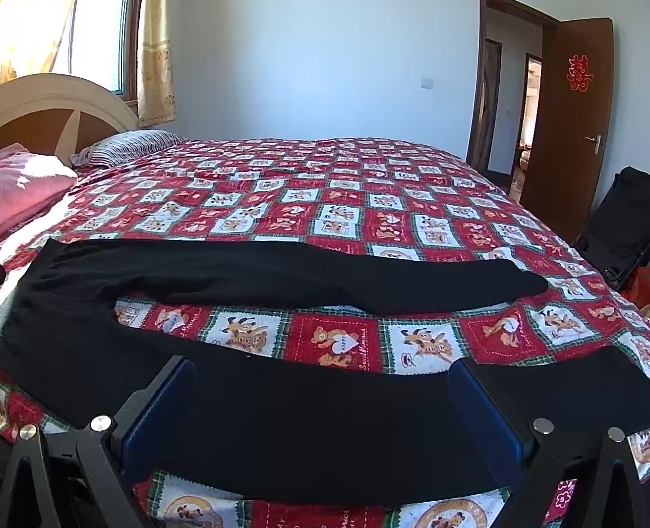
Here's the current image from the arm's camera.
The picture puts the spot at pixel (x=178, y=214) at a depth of 59.9 cm.
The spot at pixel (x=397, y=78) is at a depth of 202.4 cm.
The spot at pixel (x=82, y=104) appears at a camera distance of 103.5 cm.
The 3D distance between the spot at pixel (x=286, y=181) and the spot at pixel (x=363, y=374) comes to 61.0 cm.
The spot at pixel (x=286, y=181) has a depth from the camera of 77.0 cm.
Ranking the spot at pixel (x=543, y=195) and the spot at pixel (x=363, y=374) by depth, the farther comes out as the spot at pixel (x=543, y=195).
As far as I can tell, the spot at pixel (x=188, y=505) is 15.9 cm from the camera.
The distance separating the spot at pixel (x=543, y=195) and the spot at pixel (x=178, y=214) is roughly 287.3 cm.
